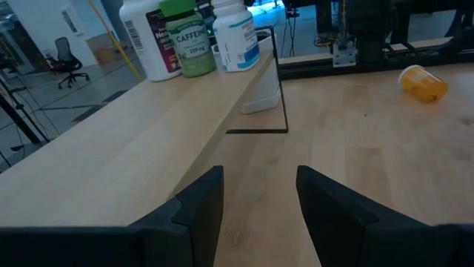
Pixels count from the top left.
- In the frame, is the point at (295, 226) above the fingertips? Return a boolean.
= False
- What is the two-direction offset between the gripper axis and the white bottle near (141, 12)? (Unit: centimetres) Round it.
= 13 left / 10 up
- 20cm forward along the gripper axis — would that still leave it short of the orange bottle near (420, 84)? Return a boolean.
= True
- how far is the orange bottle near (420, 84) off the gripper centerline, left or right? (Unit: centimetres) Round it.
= 30 right
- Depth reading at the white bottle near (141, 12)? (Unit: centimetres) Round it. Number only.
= 29
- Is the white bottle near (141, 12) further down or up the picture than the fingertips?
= Up
